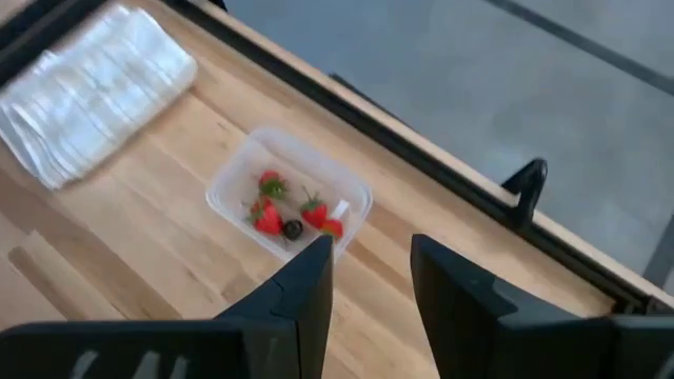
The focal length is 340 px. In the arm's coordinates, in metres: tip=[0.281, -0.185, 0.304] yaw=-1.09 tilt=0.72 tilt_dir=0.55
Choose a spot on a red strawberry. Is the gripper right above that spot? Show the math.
Red strawberry: pixel (314, 208)
Going straight down, the gripper lands at: (366, 300)
Error right in the image: about -0.063 m
Error up in the image: about 0.110 m
Image right, in the arm's axes = (cos(yaw), sin(yaw)) = (cos(-1.09), sin(-1.09)) = (0.462, -0.887)
Image up, in the arm's axes = (-sin(yaw), cos(yaw)) = (0.887, 0.462)
Move = error right * image right + error up * image up = -0.063 * (0.462, -0.887) + 0.110 * (0.887, 0.462) = (0.068, 0.107) m
New position = tip + move = (0.281, -0.185) + (0.068, 0.107) = (0.349, -0.078) m
Length of the move = sqrt(0.068^2 + 0.107^2) = 0.127 m
Lined up (within 0.02 m)? 0.127 >= 0.02, so no
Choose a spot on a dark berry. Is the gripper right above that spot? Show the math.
Dark berry: pixel (293, 227)
Going straight down, the gripper lands at: (366, 300)
Error right in the image: about -0.090 m
Error up in the image: about 0.087 m
Image right, in the arm's axes = (cos(yaw), sin(yaw)) = (cos(-1.09), sin(-1.09)) = (0.462, -0.887)
Image up, in the arm's axes = (-sin(yaw), cos(yaw)) = (0.887, 0.462)
Move = error right * image right + error up * image up = -0.090 * (0.462, -0.887) + 0.087 * (0.887, 0.462) = (0.036, 0.120) m
New position = tip + move = (0.281, -0.185) + (0.036, 0.120) = (0.317, -0.065) m
Length of the move = sqrt(0.036^2 + 0.120^2) = 0.125 m
Lined up (within 0.02 m)? 0.125 >= 0.02, so no
